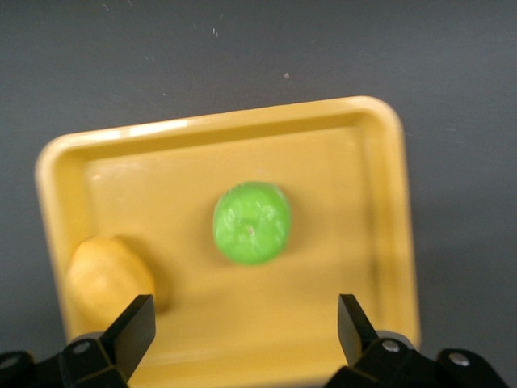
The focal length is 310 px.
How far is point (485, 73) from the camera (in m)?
0.31
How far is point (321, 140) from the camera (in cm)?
31.3
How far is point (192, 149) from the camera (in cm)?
31.2
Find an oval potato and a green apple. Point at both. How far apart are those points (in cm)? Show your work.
Oval potato: pixel (109, 276), depth ≈ 27.2 cm
Green apple: pixel (252, 223), depth ≈ 24.6 cm
Offset across the image ≈ 13.5 cm
Depth offset = 27.2 - 24.6 = 2.6 cm
Distance = √(offset across the image² + depth offset²) = √(13.5² + 2.6²) = 13.7 cm
